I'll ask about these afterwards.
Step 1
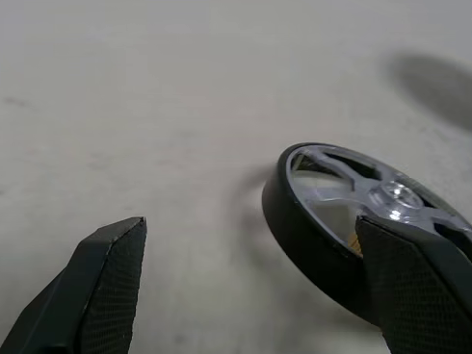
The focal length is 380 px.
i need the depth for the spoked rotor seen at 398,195 13.5 cm.
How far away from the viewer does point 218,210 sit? 12.7 cm.
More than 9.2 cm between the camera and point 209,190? Yes.
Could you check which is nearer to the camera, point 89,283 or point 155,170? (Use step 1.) Point 89,283.
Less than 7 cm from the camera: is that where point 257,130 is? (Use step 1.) No.
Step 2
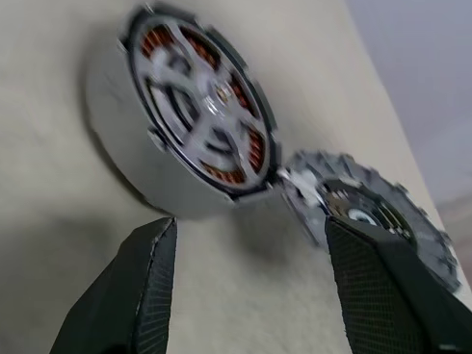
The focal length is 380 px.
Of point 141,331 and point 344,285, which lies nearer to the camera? Point 141,331.
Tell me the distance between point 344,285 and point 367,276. 1.6 cm.
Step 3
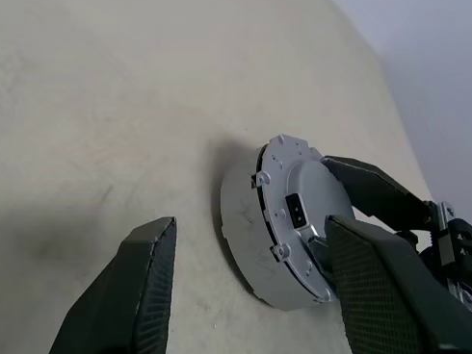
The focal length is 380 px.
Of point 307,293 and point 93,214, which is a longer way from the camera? Point 307,293.
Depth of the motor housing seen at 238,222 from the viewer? 17.7 cm.
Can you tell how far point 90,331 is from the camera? 5.9 cm.
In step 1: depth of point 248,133 15.8 cm.
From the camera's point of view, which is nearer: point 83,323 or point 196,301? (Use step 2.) Point 83,323.
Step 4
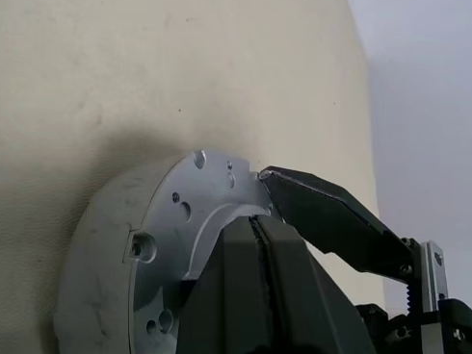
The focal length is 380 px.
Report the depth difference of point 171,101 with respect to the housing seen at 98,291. 7.6 cm.
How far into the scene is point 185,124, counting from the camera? 17.1 cm.
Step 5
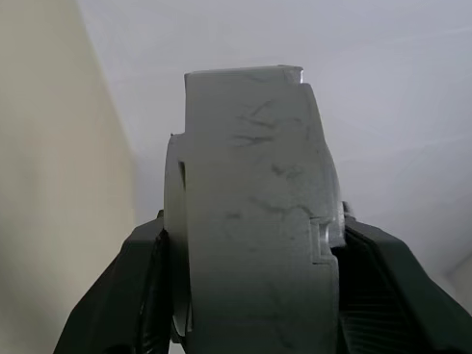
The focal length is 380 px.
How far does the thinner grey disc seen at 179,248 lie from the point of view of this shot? 8.3 cm.
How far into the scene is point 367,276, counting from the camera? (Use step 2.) 7.6 cm.
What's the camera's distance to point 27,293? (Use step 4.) 9.1 cm.
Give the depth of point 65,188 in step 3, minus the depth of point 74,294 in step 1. 7.3 cm.
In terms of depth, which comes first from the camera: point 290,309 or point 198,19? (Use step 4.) Point 290,309.
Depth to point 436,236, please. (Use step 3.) 22.1 cm.
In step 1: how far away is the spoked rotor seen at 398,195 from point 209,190 6.6 cm.
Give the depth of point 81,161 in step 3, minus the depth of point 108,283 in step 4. 5.9 cm.
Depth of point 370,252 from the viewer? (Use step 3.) 7.8 cm.
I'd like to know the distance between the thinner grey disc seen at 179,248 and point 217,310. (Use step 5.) 1.7 cm.
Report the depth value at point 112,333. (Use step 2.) 5.7 cm.
